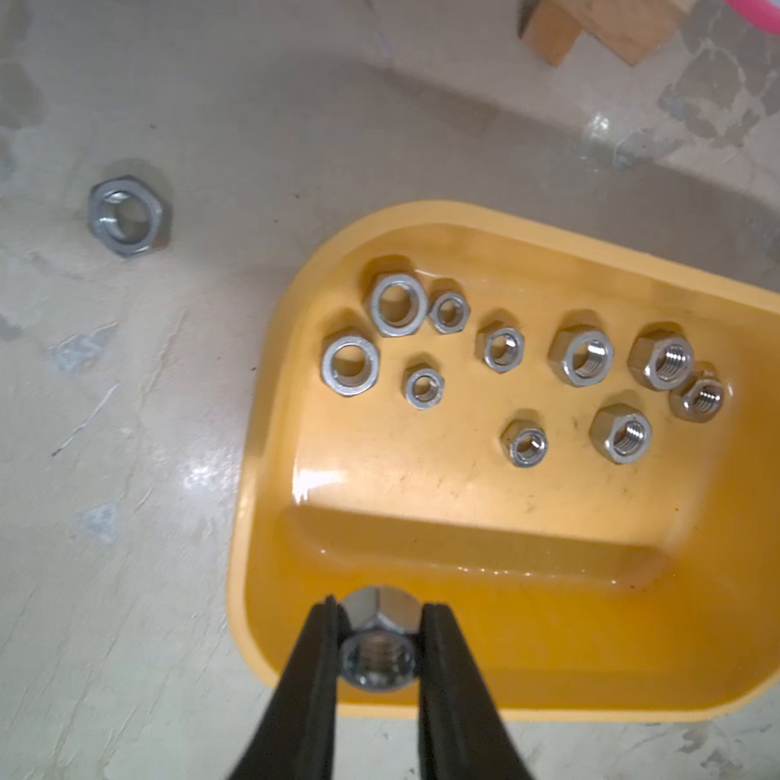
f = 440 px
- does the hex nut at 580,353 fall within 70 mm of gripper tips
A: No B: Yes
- A
